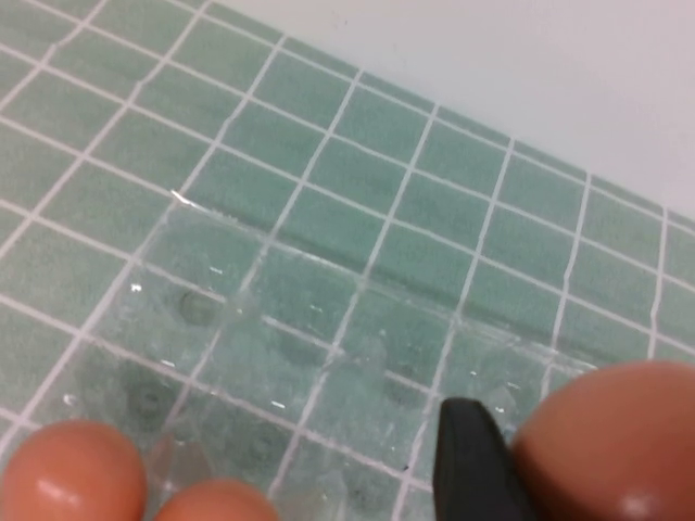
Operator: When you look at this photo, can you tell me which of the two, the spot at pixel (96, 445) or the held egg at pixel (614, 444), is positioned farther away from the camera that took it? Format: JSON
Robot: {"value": "spot at pixel (96, 445)"}
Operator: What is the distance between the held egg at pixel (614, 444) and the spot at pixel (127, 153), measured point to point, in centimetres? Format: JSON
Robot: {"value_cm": 29.9}
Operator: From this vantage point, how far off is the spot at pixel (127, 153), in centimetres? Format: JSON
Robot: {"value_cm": 33.5}
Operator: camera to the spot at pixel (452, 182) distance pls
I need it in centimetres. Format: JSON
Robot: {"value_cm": 37.7}
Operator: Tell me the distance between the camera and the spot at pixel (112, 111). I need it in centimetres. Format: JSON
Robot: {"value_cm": 34.8}
